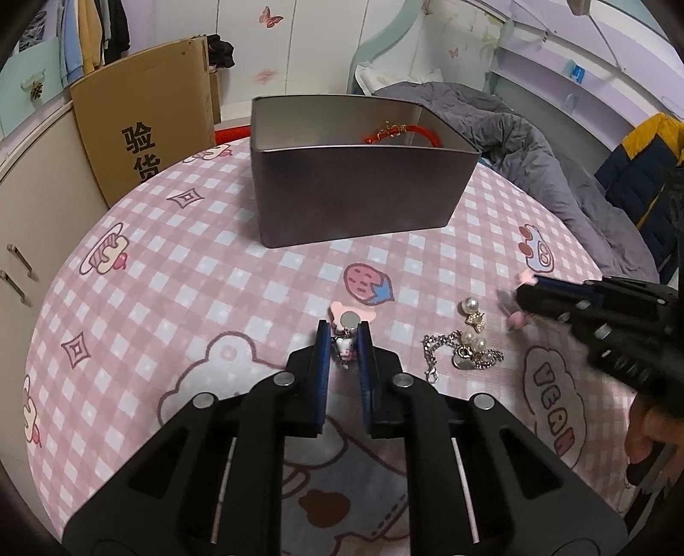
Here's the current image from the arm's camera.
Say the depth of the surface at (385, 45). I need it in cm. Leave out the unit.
114.8
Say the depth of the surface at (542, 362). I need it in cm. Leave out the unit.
13.2
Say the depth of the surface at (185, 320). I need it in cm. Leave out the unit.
12.4
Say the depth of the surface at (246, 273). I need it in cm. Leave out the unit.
14.8
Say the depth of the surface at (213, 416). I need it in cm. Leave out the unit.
6.1
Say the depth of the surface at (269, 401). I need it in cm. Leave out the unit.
6.9
